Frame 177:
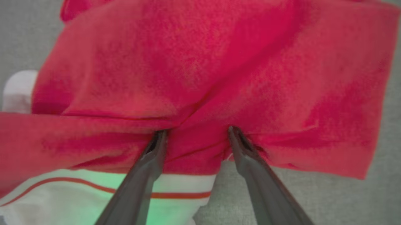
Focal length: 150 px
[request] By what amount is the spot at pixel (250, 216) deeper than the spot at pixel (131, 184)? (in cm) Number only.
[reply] 5.5
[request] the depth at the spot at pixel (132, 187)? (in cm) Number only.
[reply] 6.3
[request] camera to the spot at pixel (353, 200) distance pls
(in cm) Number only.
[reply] 11.2
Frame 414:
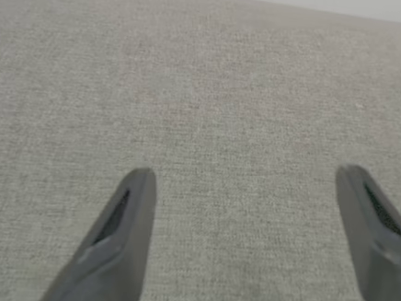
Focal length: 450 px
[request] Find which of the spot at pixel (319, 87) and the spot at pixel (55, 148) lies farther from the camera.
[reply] spot at pixel (319, 87)
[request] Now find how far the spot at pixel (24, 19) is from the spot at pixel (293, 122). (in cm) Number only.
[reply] 19.1
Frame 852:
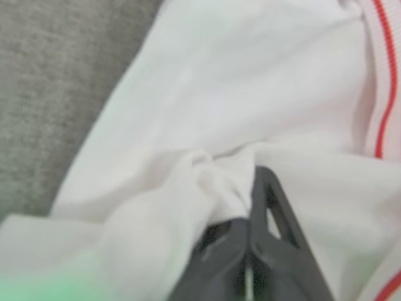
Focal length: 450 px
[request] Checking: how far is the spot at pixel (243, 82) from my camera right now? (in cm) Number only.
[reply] 10.3
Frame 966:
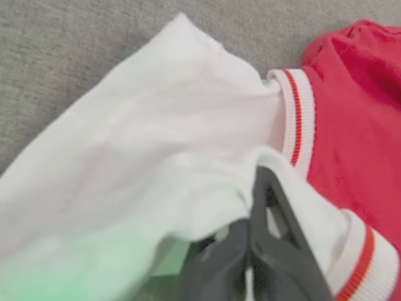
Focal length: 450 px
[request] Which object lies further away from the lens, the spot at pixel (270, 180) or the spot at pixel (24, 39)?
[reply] spot at pixel (24, 39)
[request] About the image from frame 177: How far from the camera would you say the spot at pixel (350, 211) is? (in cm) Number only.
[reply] 11.1
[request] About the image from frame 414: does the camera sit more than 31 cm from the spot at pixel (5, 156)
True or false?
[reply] False
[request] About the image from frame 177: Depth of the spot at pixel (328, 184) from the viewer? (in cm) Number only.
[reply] 11.5
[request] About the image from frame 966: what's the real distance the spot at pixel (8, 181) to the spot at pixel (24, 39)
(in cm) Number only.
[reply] 4.5
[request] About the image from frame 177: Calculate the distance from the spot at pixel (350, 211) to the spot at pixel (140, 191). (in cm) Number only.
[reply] 15.6
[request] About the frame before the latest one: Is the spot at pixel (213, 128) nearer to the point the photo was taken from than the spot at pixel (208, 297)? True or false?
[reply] False
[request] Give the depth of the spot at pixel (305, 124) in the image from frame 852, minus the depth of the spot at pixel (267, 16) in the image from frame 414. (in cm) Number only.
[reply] -23.0
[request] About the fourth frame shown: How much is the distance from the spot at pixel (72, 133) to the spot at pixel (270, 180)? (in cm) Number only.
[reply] 5.8
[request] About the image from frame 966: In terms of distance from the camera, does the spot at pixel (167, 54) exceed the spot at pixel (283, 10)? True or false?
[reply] False
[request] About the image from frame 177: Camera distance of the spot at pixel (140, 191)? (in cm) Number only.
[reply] 6.4
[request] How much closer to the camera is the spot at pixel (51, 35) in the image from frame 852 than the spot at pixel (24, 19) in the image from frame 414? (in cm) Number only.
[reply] 21.4
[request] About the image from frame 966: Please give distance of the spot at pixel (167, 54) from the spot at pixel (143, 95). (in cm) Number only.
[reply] 1.6
